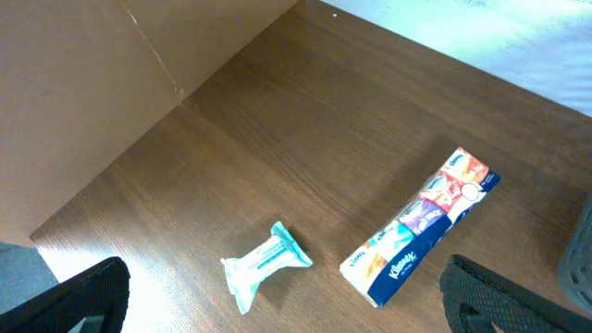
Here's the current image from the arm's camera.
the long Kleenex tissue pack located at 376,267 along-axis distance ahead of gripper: 23.2 cm
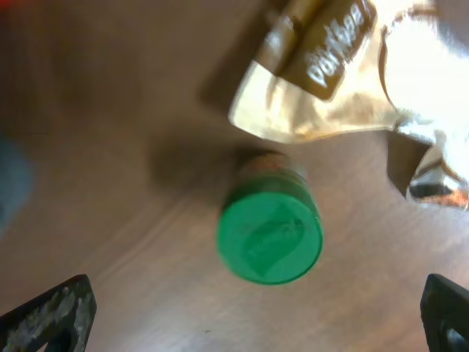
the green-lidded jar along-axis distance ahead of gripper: 8.6 cm
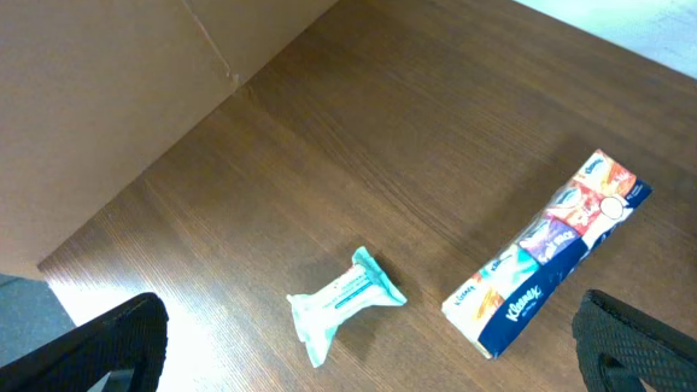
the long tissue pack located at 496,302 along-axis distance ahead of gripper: 23.4 cm
